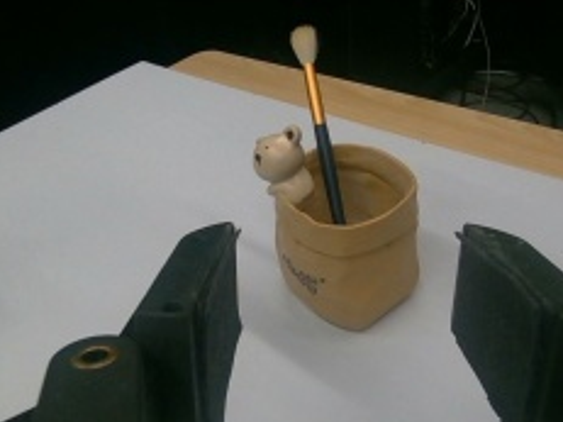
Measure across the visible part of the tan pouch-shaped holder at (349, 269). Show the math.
Physical size ≈ 10.3 cm
Edges: (347, 145), (347, 328)
Size in pixels = 328 − 145 = 183 px
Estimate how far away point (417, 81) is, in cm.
175.6
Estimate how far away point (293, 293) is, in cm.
32.9
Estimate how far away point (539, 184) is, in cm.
37.4
